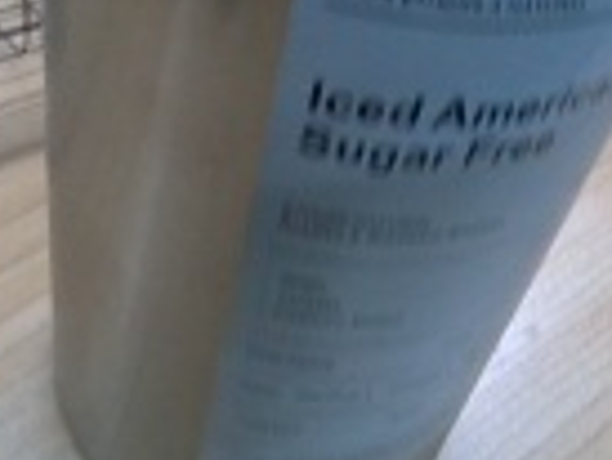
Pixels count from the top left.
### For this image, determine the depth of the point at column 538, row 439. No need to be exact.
Estimated at 22 centimetres.

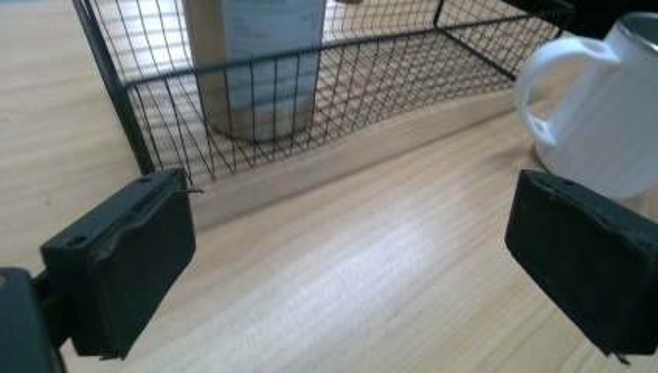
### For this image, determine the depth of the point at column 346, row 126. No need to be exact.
Estimated at 27 centimetres.

